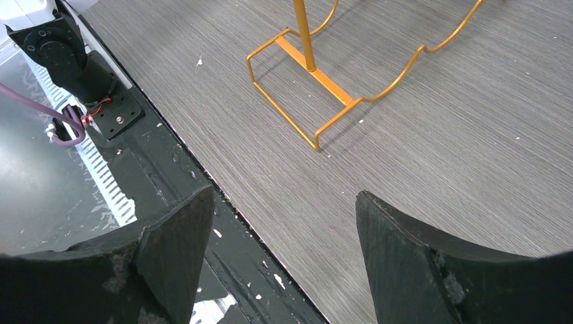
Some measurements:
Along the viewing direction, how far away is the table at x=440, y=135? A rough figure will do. It's roughly 345 millimeters from the lens.
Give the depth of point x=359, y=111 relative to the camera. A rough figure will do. Depth: 379 millimeters.
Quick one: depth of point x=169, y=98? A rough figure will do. Somewhere near 454 millimeters.
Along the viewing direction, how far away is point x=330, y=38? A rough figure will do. Point x=330, y=38 sits about 434 millimeters away.
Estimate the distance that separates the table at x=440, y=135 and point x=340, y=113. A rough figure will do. ~125 millimeters
